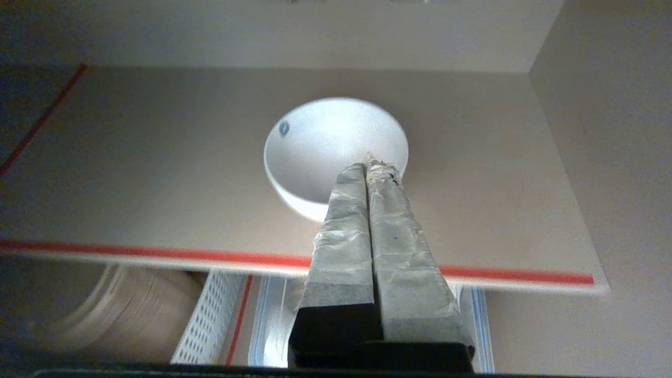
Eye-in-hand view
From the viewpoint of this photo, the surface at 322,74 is 0.430m away.
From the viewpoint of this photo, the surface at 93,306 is 0.363m away.
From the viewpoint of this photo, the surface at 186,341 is 0.469m away.
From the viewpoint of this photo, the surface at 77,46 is 0.455m away.
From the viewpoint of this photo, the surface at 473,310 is 0.444m away.
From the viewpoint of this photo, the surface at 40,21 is 0.429m away.
